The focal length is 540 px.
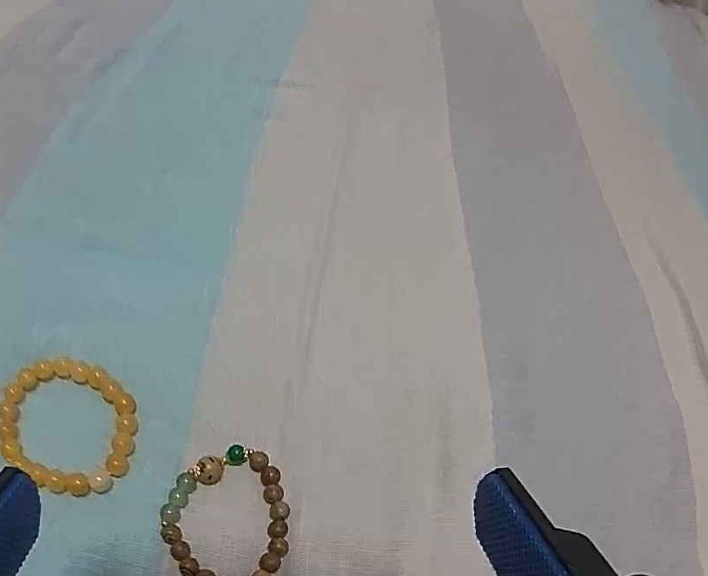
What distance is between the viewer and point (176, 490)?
0.20 m

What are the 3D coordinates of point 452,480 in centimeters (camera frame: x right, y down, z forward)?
(4.7, 8.6, 23.4)

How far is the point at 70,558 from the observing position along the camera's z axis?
17.4 cm

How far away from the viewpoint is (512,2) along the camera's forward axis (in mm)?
663

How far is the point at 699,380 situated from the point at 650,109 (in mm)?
415

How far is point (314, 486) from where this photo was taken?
0.22 m

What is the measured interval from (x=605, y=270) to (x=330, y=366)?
0.743 feet

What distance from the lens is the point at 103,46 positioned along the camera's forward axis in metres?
0.42

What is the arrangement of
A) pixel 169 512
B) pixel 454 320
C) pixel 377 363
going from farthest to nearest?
1. pixel 454 320
2. pixel 377 363
3. pixel 169 512

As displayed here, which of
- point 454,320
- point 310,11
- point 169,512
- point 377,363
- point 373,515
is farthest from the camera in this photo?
point 310,11

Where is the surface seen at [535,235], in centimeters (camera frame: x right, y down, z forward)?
(12.9, -3.8, 36.7)

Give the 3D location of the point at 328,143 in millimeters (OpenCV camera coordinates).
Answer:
(-17, -105, 382)

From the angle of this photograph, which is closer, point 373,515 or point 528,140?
point 373,515

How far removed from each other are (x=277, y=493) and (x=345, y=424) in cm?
4.7

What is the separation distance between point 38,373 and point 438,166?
0.30 meters

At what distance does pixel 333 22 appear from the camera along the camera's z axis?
0.52 metres

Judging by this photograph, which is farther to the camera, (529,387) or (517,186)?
(517,186)

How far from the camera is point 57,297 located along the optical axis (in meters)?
0.25

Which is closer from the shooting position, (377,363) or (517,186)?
(377,363)

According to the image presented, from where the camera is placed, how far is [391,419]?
0.814ft

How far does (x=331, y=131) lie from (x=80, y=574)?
33.4 centimetres

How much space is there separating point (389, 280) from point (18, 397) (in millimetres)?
204

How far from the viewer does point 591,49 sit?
639 mm
